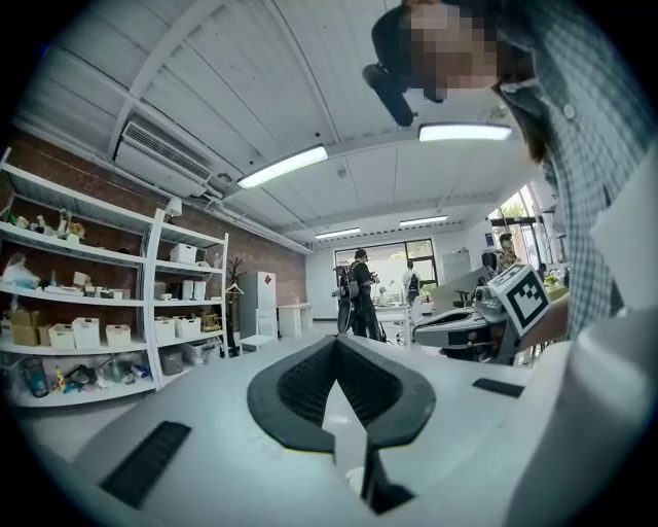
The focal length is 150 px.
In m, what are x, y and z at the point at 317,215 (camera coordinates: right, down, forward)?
(-0.380, -1.104, 3.633)

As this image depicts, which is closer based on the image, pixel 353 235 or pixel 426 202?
pixel 426 202

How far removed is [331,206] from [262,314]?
2538 millimetres

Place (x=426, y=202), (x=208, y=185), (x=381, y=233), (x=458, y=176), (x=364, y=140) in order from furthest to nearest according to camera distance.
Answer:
1. (x=381, y=233)
2. (x=426, y=202)
3. (x=458, y=176)
4. (x=208, y=185)
5. (x=364, y=140)

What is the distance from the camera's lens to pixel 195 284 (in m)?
1.65

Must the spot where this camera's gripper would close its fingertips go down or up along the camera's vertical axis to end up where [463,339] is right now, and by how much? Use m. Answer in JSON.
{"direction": "down", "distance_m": 0.061}

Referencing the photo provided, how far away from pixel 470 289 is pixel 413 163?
3545 mm

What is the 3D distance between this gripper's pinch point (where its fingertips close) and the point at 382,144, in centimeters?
200.7

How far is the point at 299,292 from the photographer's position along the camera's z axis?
5.05 meters

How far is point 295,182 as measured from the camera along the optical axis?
2397 mm

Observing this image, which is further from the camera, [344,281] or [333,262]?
[333,262]

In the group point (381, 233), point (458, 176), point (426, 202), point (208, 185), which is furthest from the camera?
point (381, 233)

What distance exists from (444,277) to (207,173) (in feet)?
18.86

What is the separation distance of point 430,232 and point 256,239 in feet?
17.13

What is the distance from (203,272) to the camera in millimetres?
1906

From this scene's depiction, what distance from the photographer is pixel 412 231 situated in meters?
4.86

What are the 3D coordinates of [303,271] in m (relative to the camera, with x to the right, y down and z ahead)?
(-1.048, 0.344, 5.518)

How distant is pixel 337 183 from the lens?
8.240 ft

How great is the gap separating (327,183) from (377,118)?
4.377 feet

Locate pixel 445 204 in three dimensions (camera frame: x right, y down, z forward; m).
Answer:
(2.514, -1.282, 2.924)

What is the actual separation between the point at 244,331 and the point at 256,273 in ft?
3.89

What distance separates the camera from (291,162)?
148.8 centimetres

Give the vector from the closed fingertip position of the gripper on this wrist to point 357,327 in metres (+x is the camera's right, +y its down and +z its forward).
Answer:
(0.323, 0.853, 1.914)

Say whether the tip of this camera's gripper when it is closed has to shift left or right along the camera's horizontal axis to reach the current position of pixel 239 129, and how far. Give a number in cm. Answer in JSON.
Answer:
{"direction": "left", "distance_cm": 106.6}

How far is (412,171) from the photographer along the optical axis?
7.113ft

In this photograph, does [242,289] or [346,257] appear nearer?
[242,289]

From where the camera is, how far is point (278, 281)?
4.07 metres
